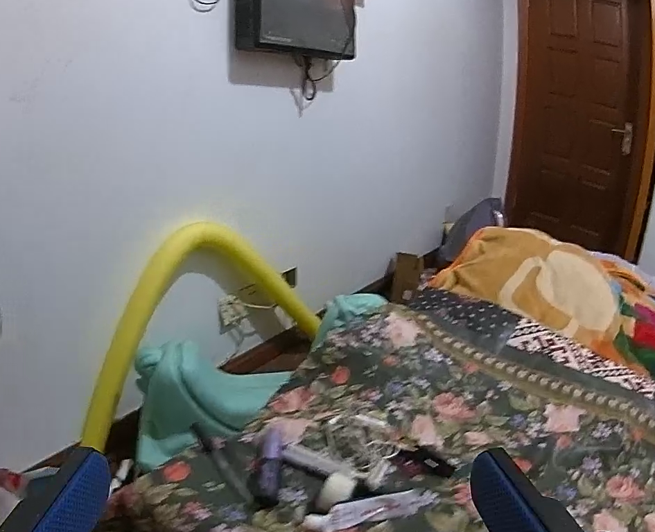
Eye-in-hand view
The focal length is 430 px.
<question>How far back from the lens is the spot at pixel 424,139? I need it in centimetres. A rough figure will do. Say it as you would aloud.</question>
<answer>one hundred eighty-eight centimetres</answer>
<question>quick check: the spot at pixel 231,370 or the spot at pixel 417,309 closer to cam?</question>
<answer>the spot at pixel 417,309</answer>
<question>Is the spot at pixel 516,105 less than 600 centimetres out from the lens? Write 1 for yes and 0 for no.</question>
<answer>1</answer>
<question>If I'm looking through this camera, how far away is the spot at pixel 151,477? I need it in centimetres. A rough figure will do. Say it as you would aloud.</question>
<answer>thirty-seven centimetres</answer>
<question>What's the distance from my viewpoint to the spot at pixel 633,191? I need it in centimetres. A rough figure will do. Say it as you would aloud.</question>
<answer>two hundred fourteen centimetres</answer>
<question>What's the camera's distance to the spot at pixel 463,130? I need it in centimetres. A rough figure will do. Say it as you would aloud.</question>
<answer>two hundred twenty-one centimetres</answer>
